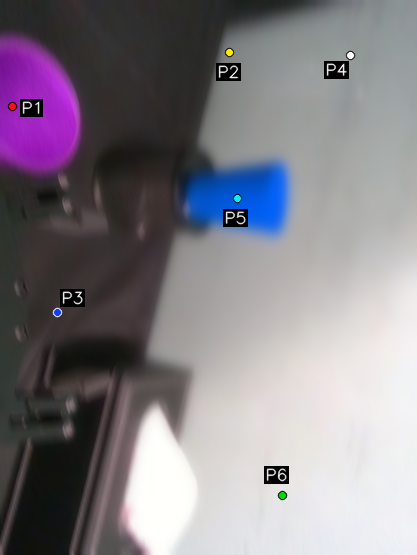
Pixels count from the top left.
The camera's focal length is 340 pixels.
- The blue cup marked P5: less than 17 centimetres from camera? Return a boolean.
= false
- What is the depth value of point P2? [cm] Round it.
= 89
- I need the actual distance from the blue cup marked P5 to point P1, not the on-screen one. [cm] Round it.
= 17
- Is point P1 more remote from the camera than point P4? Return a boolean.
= false
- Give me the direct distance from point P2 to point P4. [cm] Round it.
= 31
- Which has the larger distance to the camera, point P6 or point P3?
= point P6
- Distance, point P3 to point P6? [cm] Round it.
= 51
